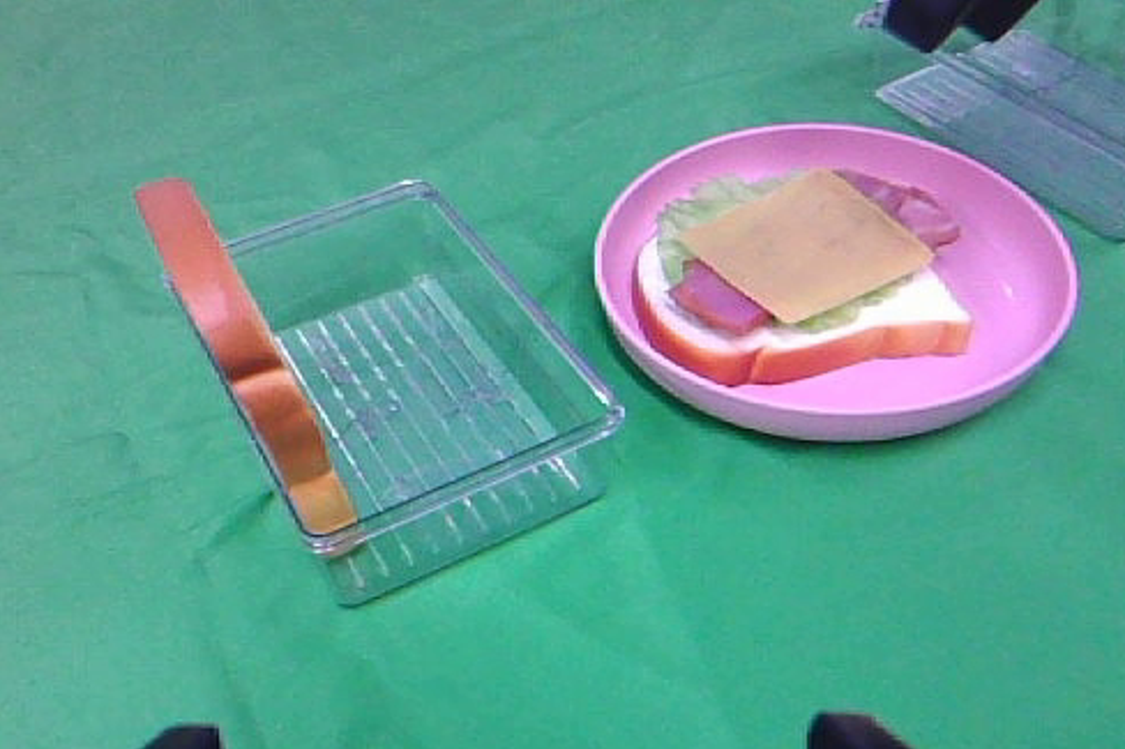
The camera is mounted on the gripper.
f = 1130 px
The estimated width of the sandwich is 13.4 cm.
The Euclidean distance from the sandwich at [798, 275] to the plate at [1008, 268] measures 10.7 cm.
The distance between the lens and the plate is 53.0 cm.
